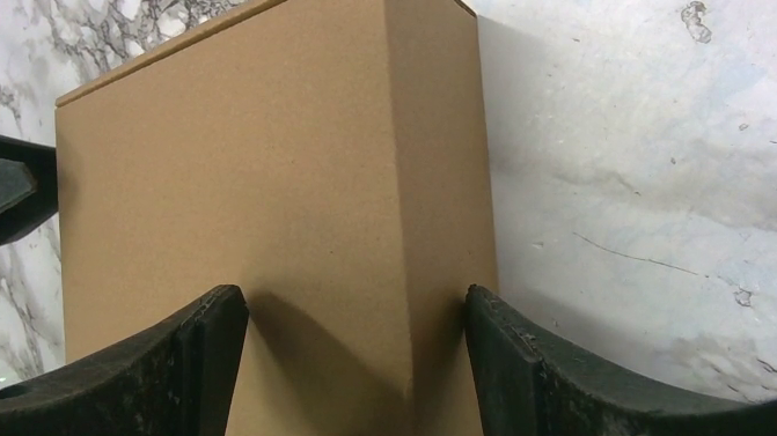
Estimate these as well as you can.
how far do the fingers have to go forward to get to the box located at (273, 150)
~3.0 cm
